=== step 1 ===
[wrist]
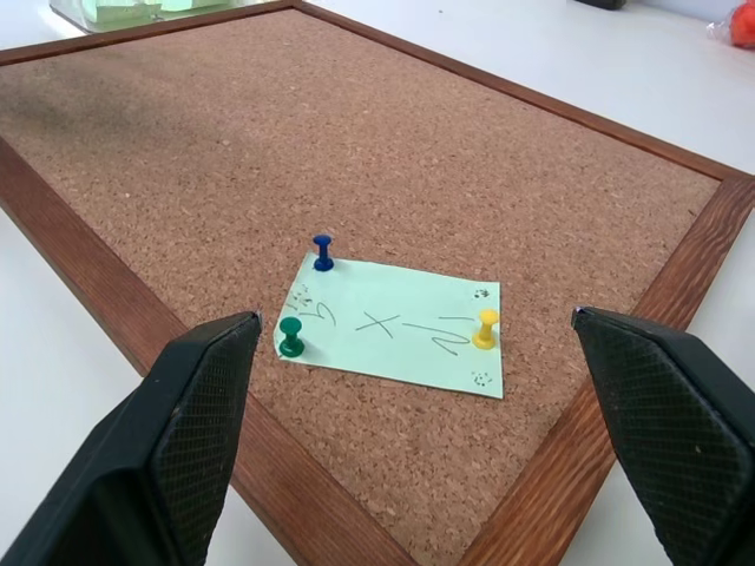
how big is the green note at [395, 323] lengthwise Best guess, 7.6 centimetres.
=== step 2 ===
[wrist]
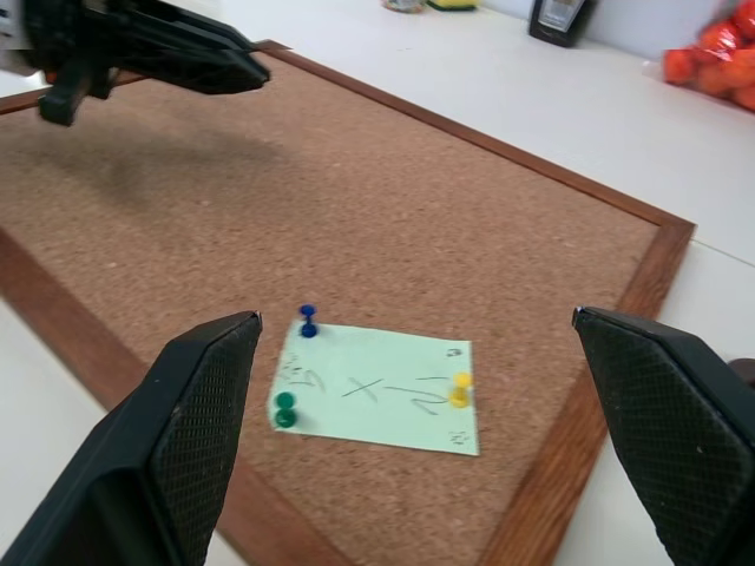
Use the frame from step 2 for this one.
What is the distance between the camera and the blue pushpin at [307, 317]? It's about 18.6 centimetres away.
